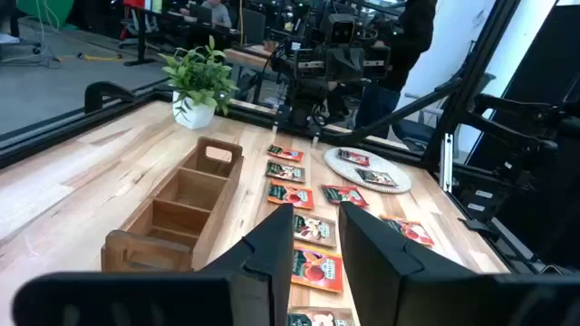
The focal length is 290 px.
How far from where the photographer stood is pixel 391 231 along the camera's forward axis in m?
0.08

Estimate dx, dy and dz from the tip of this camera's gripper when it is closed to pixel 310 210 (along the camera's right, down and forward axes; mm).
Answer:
(19, 51, 354)

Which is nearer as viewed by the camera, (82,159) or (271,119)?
(82,159)

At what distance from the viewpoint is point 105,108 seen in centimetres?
58.5

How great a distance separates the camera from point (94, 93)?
61.4 cm

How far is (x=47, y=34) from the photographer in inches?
152.54

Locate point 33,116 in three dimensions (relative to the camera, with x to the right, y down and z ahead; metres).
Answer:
(-1.904, -0.367, 2.135)

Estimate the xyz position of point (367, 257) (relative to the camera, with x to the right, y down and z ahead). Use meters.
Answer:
(0.020, 0.024, 0.077)

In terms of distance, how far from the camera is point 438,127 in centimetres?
75.5

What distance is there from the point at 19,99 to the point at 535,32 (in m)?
4.17

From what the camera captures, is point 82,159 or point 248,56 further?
point 248,56

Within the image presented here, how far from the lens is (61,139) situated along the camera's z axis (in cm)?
45.3

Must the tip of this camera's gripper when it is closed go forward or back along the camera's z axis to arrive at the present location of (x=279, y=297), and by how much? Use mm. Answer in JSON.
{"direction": "back", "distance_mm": 37}

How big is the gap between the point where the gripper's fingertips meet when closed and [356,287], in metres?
0.03

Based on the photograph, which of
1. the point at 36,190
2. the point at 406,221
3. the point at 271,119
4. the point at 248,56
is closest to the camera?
the point at 36,190

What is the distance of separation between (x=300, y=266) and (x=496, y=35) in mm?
673

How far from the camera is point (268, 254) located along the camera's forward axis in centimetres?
6.7

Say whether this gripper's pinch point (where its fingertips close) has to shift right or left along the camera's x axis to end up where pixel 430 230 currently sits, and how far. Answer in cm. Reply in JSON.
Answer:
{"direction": "right", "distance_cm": 22.5}

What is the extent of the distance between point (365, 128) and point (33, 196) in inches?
25.94

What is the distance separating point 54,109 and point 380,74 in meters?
2.73

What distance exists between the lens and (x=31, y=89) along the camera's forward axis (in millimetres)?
2524

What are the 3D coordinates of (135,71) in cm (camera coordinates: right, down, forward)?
(-194.9, -118.5, 362.7)

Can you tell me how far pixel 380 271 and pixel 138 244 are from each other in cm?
23.1

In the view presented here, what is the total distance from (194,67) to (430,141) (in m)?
0.60

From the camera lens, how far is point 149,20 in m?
3.65

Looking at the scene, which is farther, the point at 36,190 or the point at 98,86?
the point at 98,86

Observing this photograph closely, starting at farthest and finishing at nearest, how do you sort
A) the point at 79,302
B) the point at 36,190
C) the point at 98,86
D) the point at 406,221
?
the point at 98,86 → the point at 406,221 → the point at 36,190 → the point at 79,302
